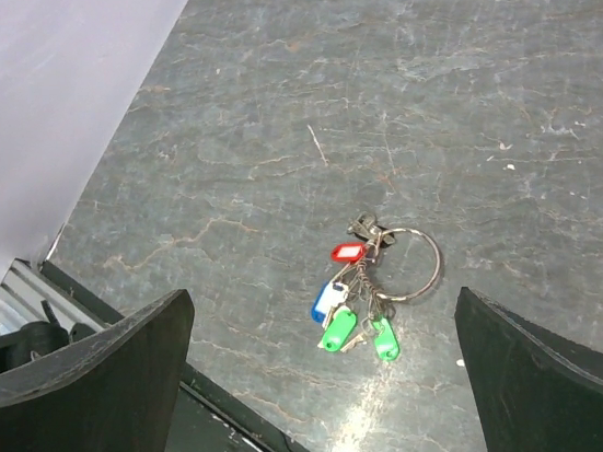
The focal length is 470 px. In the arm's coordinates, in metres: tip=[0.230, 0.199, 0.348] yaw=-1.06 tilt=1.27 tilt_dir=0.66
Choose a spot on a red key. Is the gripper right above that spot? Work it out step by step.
Red key: pixel (349, 252)
Spot straight below the gripper: (476, 377)
Offset right in the image ≈ -0.117 m
Offset up in the image ≈ 0.135 m
Image right, in the arm's axes = (cos(yaw), sin(yaw)) = (cos(-1.06), sin(-1.06)) = (0.489, -0.872)
Image up, in the arm's axes = (-sin(yaw), cos(yaw)) = (0.872, 0.489)
Move = offset right × image right + offset up × image up = -0.117 × (0.489, -0.872) + 0.135 × (0.872, 0.489) = (0.061, 0.168) m
New position = tip + move = (0.230, 0.199) + (0.061, 0.168) = (0.291, 0.367) m
Distance to move = √(0.061² + 0.168²) = 0.179 m
Lined up (within 0.02 m)? 0.179 ≥ 0.02, so no
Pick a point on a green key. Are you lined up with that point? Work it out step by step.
Green key: pixel (384, 343)
Spot straight below the gripper: (476, 377)
Offset right in the image ≈ -0.086 m
Offset up in the image ≈ 0.038 m
Image right, in the arm's axes = (cos(yaw), sin(yaw)) = (cos(-1.06), sin(-1.06)) = (0.489, -0.872)
Image up, in the arm's axes = (-sin(yaw), cos(yaw)) = (0.872, 0.489)
Move = offset right × image right + offset up × image up = -0.086 × (0.489, -0.872) + 0.038 × (0.872, 0.489) = (-0.009, 0.094) m
New position = tip + move = (0.230, 0.199) + (-0.009, 0.094) = (0.221, 0.293) m
Distance to move = √((-0.009)² + 0.094²) = 0.094 m
Lined up (within 0.02 m)? 0.094 ≥ 0.02, so no
